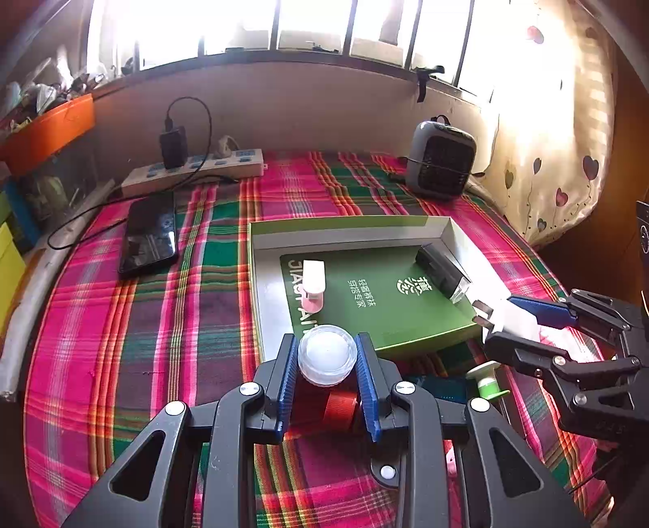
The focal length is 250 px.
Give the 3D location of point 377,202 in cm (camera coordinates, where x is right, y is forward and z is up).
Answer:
(7.8, 35.0, 10.7)

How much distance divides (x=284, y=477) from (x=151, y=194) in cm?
41.4

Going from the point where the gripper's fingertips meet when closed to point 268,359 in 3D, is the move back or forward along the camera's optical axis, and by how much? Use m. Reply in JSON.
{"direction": "forward", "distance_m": 0.039}

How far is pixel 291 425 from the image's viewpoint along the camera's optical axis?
0.143 meters

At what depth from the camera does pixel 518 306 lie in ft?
0.414

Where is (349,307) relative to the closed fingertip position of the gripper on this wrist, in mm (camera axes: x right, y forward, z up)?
(22, 82, 8)

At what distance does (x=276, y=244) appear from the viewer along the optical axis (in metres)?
0.249

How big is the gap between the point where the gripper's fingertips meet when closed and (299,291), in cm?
9.2

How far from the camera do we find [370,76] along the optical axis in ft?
1.225

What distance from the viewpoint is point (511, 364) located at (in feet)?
0.342

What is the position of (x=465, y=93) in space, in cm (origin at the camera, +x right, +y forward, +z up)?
(34.7, 41.4, 44.7)

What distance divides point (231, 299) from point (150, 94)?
1.467ft

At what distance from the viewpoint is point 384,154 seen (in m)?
0.509

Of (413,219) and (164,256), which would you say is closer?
(164,256)

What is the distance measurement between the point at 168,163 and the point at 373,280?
36.7cm

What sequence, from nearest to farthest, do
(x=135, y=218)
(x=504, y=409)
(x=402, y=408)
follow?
(x=402, y=408)
(x=504, y=409)
(x=135, y=218)

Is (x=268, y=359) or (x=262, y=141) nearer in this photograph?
(x=268, y=359)

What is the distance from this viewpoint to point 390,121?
17.89 inches

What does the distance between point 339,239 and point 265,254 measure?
0.256 ft

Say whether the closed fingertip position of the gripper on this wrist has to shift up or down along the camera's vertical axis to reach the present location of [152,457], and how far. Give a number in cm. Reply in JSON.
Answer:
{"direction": "down", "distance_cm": 1.8}

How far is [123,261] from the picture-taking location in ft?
0.673

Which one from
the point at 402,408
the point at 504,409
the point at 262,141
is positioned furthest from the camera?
the point at 262,141

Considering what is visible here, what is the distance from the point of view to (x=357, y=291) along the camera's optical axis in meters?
0.226

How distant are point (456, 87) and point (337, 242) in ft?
1.736

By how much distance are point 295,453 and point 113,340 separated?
0.179 meters

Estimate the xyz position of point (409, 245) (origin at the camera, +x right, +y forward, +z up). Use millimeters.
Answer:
(102, 285, 37)

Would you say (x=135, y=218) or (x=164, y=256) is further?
(x=135, y=218)
